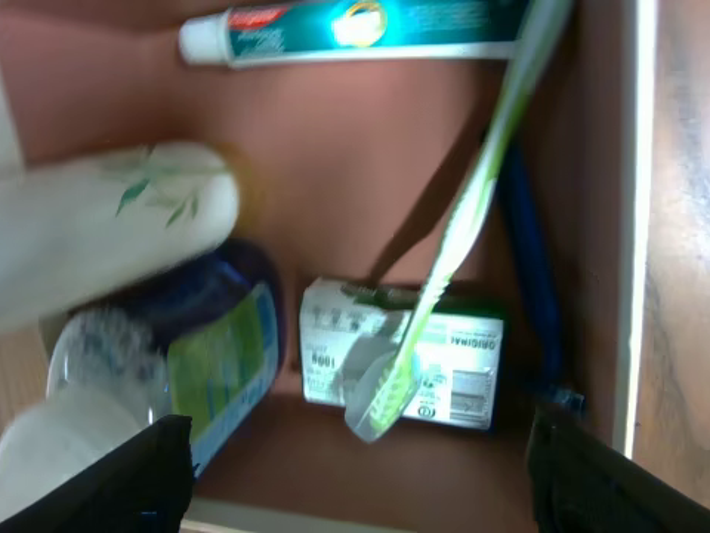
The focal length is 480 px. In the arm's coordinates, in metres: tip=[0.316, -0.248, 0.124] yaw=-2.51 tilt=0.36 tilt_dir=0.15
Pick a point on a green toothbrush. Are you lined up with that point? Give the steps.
Green toothbrush: pixel (474, 193)
Spot straight below the gripper: (428, 284)
Error right in the picture ~ 0.015 m
Error up in the picture ~ 0.035 m
Picture right, in the arm's axes = (cos(yaw), sin(yaw)) = (cos(-2.51), sin(-2.51)) = (-0.807, -0.590)
Picture up, in the arm's axes = (-sin(yaw), cos(yaw)) = (0.590, -0.807)
Move = error right * picture right + error up * picture up = 0.015 * (-0.807, -0.590) + 0.035 * (0.590, -0.807) = (0.009, -0.037) m
Goal = tip + move = (0.316, -0.248) + (0.009, -0.037) = (0.325, -0.285) m
Length of the move = sqrt(0.009**2 + (-0.037)**2) = 0.038 m
Lined up (within 0.02 m)? 0.038 >= 0.02, so no
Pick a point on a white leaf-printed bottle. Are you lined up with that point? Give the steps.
White leaf-printed bottle: pixel (49, 236)
Spot straight below the gripper: (428, 284)
Error right in the picture ~ -0.081 m
Error up in the picture ~ 0.032 m
Picture right, in the arm's axes = (cos(yaw), sin(yaw)) = (cos(-2.51), sin(-2.51)) = (-0.807, -0.590)
Picture up, in the arm's axes = (-sin(yaw), cos(yaw)) = (0.590, -0.807)
Move = error right * picture right + error up * picture up = -0.081 * (-0.807, -0.590) + 0.032 * (0.590, -0.807) = (0.084, 0.022) m
Goal = tip + move = (0.316, -0.248) + (0.084, 0.022) = (0.400, -0.226) m
Length of the move = sqrt(0.084**2 + 0.022**2) = 0.087 m
Lined up (within 0.02 m)? 0.087 >= 0.02, so no
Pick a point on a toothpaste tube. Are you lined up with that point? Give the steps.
Toothpaste tube: pixel (361, 27)
Spot straight below the gripper: (428, 284)
Error right in the picture ~ -0.032 m
Error up in the picture ~ 0.094 m
Picture right, in the arm's axes = (cos(yaw), sin(yaw)) = (cos(-2.51), sin(-2.51)) = (-0.807, -0.590)
Picture up, in the arm's axes = (-sin(yaw), cos(yaw)) = (0.590, -0.807)
Move = error right * picture right + error up * picture up = -0.032 * (-0.807, -0.590) + 0.094 * (0.590, -0.807) = (0.081, -0.057) m
Goal = tip + move = (0.316, -0.248) + (0.081, -0.057) = (0.397, -0.305) m
Length of the move = sqrt(0.081**2 + (-0.057)**2) = 0.099 m
Lined up (within 0.02 m)? 0.099 >= 0.02, so no
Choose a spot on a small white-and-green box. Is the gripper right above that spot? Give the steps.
Small white-and-green box: pixel (443, 363)
Spot straight below the gripper: (428, 284)
Error right in the picture ~ 0.008 m
Error up in the picture ~ -0.035 m
Picture right, in the arm's axes = (cos(yaw), sin(yaw)) = (cos(-2.51), sin(-2.51)) = (-0.807, -0.590)
Picture up, in the arm's axes = (-sin(yaw), cos(yaw)) = (0.590, -0.807)
Move = error right * picture right + error up * picture up = 0.008 * (-0.807, -0.590) + (-0.035) * (0.590, -0.807) = (-0.027, 0.024) m
Goal = tip + move = (0.316, -0.248) + (-0.027, 0.024) = (0.289, -0.224) m
Length of the move = sqrt((-0.027)**2 + 0.024**2) = 0.036 m
Lined up (within 0.02 m)? 0.036 >= 0.02, so no
